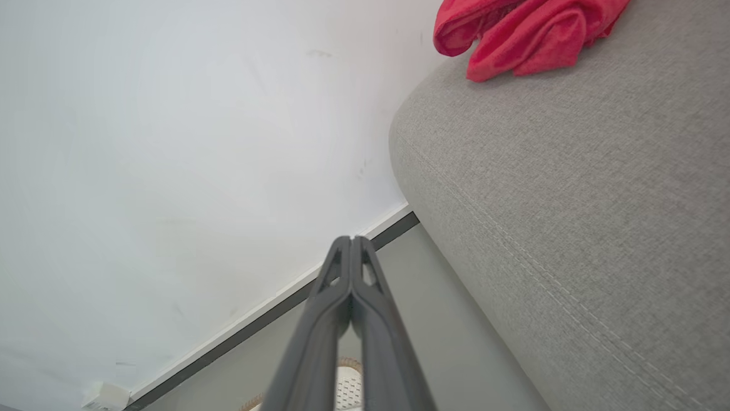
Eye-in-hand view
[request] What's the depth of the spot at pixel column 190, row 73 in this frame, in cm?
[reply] approx. 49.9 centimeters
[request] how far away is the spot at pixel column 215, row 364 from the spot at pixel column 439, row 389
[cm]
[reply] approx. 68.1 centimeters
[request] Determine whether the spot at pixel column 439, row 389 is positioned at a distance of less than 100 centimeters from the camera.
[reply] yes
